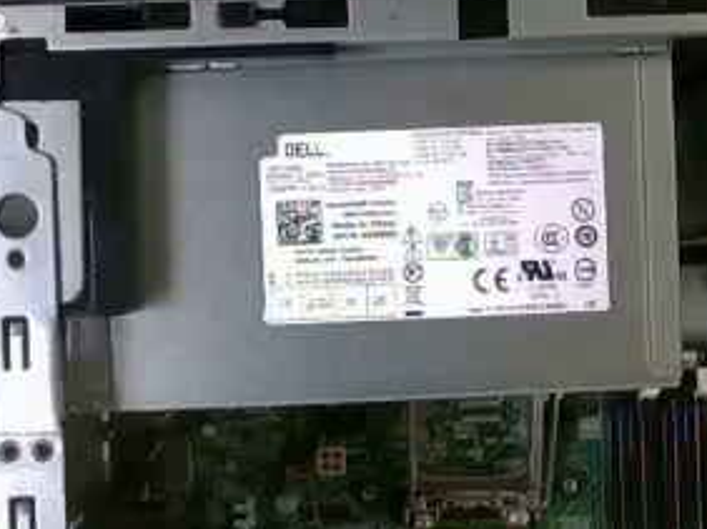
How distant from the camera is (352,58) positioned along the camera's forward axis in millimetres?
221

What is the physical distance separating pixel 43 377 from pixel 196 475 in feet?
0.541

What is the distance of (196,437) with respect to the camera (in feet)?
1.187

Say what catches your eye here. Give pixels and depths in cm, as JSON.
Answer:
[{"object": "ram", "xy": [658, 517], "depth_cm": 37.1}]

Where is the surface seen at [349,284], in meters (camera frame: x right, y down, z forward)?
(-0.001, 0.004, 0.223)

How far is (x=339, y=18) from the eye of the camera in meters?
0.211

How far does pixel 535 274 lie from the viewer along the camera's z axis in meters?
0.226

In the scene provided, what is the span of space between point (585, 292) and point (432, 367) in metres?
0.038

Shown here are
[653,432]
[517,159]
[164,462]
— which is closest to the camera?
[517,159]

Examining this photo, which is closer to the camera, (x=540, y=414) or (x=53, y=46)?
(x=53, y=46)

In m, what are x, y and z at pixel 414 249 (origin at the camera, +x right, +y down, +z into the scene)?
(0.014, -0.003, 0.224)

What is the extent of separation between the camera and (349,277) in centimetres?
22.3

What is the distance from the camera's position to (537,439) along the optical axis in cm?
35.5

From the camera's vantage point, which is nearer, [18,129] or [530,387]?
[18,129]

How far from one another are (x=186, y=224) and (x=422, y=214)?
2.08 inches

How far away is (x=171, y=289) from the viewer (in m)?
0.221

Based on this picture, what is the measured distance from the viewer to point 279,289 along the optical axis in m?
0.222

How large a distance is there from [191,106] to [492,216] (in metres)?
0.072
